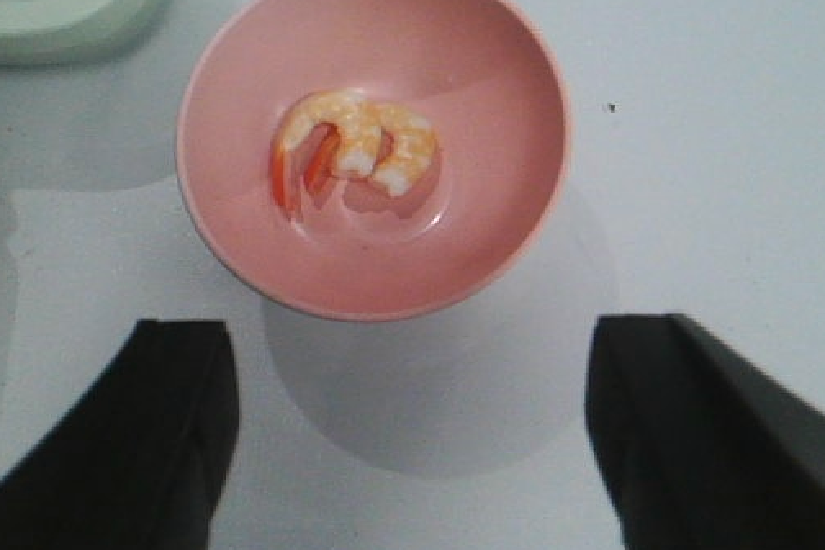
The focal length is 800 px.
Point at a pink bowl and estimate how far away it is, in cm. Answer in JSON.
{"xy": [411, 31], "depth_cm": 31.7}
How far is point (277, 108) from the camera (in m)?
0.32
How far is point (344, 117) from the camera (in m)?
0.32
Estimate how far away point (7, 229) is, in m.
0.33
